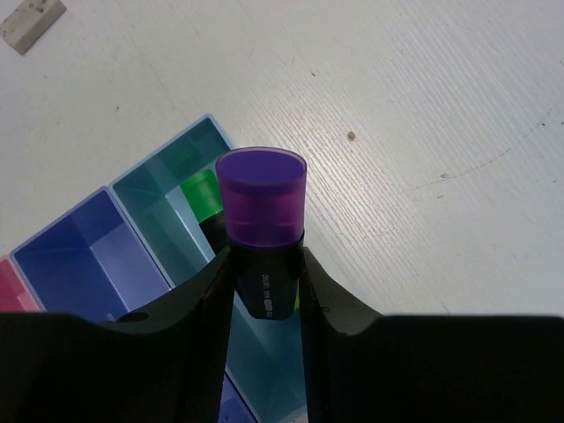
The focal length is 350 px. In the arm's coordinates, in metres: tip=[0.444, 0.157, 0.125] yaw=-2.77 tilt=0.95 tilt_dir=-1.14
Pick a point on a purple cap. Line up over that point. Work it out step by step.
Purple cap: at (262, 198)
Where the gripper would land: (267, 255)
Error right in the picture ~ 0.004 m
Error up in the picture ~ 0.020 m
Picture right, in the arm's axes = (cos(yaw), sin(yaw)) = (cos(-2.77), sin(-2.77)) = (-0.932, -0.363)
Picture up, in the arm's axes = (-sin(yaw), cos(yaw)) = (0.363, -0.932)
Move = error right * picture right + error up * picture up = 0.004 * (-0.932, -0.363) + 0.020 * (0.363, -0.932) = (0.004, -0.020) m
Goal = tip + move = (0.444, 0.157) + (0.004, -0.020) = (0.448, 0.137) m
Length of the move = sqrt(0.004**2 + (-0.020)**2) = 0.02040 m
Lined up already (within 0.02 m)? 0.02040 >= 0.02, so no
